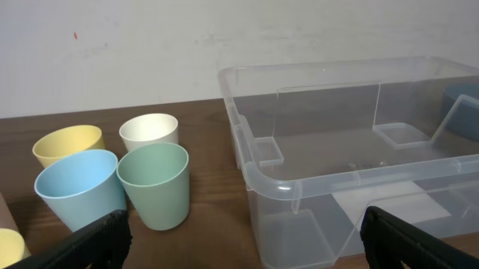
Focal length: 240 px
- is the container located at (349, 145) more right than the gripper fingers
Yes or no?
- Yes.
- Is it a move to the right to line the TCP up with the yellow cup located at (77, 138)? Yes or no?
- No.
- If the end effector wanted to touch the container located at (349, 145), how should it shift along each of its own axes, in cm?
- Right by 19 cm, down by 13 cm, forward by 30 cm.
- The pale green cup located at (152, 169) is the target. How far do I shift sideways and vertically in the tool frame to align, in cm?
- Left by 11 cm, down by 10 cm.
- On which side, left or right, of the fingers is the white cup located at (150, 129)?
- Left.
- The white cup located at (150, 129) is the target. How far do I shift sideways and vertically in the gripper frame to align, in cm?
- Left by 14 cm, down by 8 cm.
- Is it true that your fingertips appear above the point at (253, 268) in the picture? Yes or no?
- Yes.
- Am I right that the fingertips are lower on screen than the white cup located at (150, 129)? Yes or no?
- Yes.
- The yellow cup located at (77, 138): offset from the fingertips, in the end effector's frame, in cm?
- Left by 23 cm, down by 8 cm, forward by 23 cm.
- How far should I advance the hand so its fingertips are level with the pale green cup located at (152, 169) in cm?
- 19 cm.
